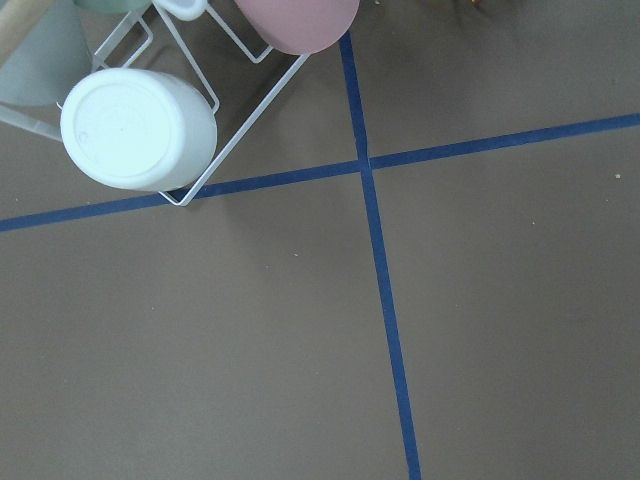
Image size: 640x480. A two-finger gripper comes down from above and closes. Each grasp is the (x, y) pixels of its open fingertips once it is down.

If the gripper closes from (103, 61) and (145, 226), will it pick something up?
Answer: Yes

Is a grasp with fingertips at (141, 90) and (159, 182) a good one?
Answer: No

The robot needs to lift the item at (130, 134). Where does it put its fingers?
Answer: [[115, 206], [179, 63]]

